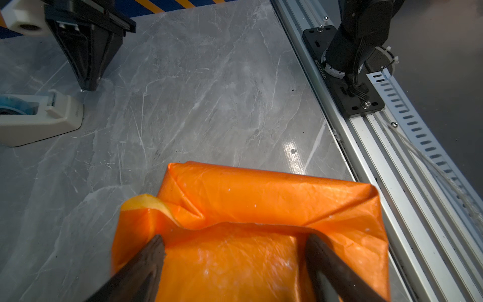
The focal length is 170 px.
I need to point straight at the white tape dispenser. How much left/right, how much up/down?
29.3 centimetres to the left, 1.2 centimetres up.
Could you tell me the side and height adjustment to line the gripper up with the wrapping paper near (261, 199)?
1.6 centimetres to the right, 1.0 centimetres up.
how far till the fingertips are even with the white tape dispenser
18.1 centimetres.
